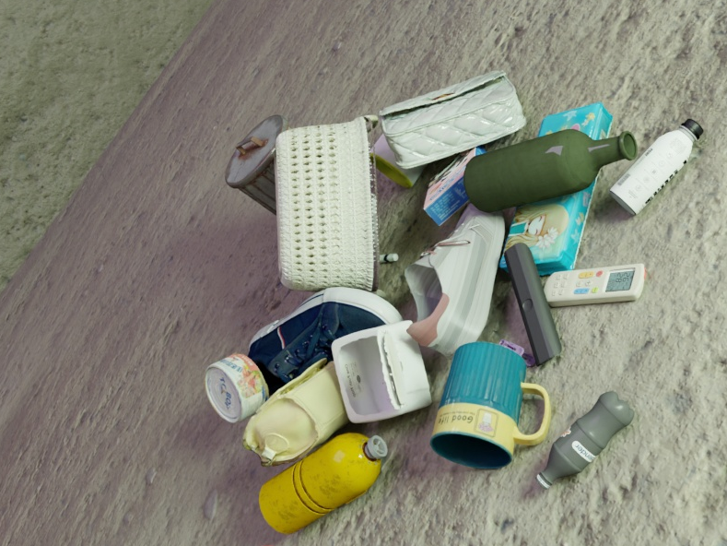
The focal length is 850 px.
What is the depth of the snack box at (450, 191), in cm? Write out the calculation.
Endpoints: (423, 208), (485, 151)
Actual size ≈ 11.2 cm
Size in the image = √((485 − 423)² + (208 − 151)²) = 84 px
Distance = focal length × actual size ÷ size in the image = 850 × 11.2 ÷ 84 = 113.3 cm
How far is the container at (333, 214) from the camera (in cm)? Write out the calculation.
Endpoints: (322, 124), (330, 287)
Actual size ≈ 22.0 cm
Size in the image = √((330 − 322)² + (287 − 124)²) = 163 px
Distance = focal length × actual size ÷ size in the image = 850 × 22.0 ÷ 163 = 114.7 cm
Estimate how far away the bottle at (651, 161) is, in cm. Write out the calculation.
Endpoints: (697, 123), (619, 205)
Actual size ≈ 12.2 cm
Size in the image = √((697 − 619)² + (205 − 123)²) = 113 px
Distance = focal length × actual size ÷ size in the image = 850 × 12.2 ÷ 113 = 91.8 cm
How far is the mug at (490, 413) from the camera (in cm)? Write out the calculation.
Endpoints: (490, 342), (490, 469)
Actual size ≈ 12.9 cm
Size in the image = 469 − 342 = 127 px
Distance = focal length × actual size ÷ size in the image = 850 × 12.9 ÷ 127 = 86.3 cm
